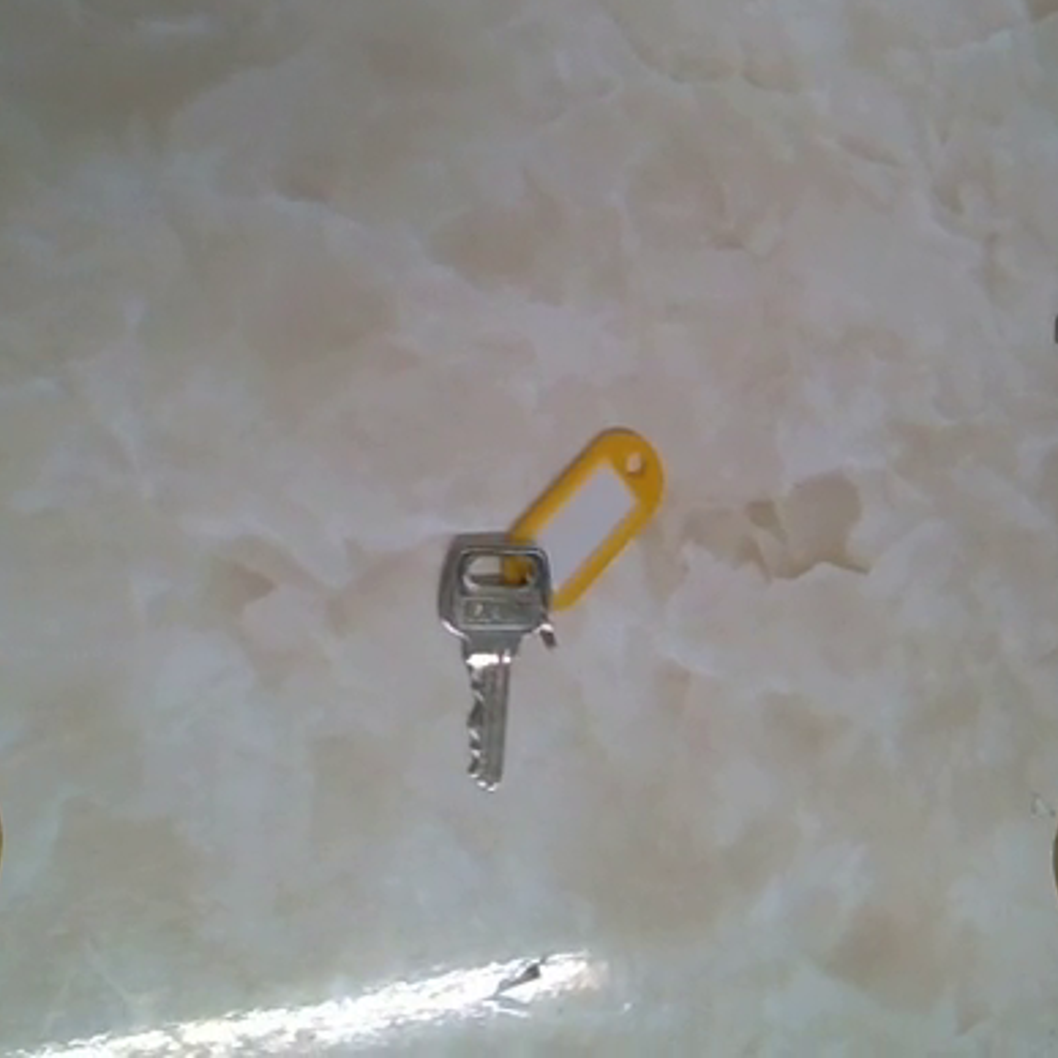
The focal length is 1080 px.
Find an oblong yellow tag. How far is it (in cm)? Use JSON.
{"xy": [587, 514], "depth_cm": 24.7}
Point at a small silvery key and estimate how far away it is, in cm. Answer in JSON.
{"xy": [492, 636], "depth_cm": 23.4}
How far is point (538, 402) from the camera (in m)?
0.243
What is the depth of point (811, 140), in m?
0.287
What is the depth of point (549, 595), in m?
0.240
